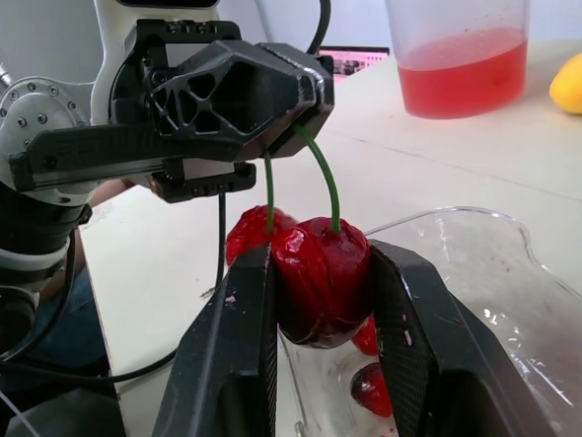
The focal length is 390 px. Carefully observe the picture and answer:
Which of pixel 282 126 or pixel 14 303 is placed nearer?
pixel 282 126

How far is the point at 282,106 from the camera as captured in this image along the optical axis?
0.08 meters

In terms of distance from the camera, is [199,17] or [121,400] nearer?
[199,17]

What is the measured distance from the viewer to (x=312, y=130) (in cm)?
8.5

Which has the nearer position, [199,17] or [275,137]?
[275,137]

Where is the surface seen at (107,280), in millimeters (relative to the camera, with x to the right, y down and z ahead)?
(-213, 72, 446)

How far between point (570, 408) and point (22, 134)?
30.7cm

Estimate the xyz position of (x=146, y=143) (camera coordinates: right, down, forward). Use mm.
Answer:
(-42, -22, 114)

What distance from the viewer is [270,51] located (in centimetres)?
8.7

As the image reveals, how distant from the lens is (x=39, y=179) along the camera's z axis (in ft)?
0.36

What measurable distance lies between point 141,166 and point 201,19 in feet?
0.22

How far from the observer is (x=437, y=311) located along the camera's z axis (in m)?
0.07

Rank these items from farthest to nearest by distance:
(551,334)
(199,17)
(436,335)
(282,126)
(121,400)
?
(121,400) > (551,334) > (199,17) > (282,126) > (436,335)

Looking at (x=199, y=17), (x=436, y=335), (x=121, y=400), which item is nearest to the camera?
(x=436, y=335)

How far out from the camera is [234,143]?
0.290 feet

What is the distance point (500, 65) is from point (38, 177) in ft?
1.70

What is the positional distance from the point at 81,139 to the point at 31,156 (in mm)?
14

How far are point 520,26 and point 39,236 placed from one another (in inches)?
21.14

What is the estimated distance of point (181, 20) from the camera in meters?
0.14

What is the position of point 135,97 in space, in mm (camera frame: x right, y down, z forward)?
(-52, -41, 131)

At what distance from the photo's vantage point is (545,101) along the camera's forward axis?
1.546 ft

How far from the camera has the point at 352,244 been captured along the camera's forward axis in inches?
3.42

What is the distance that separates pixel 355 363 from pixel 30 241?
215mm
